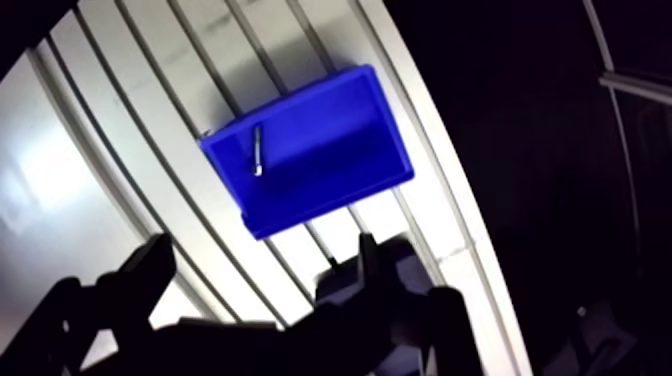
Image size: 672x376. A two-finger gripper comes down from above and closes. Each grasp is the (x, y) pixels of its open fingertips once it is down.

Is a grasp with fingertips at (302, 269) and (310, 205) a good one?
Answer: No

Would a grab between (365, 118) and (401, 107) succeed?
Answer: Yes

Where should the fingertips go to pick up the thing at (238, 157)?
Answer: [[309, 168], [343, 216]]

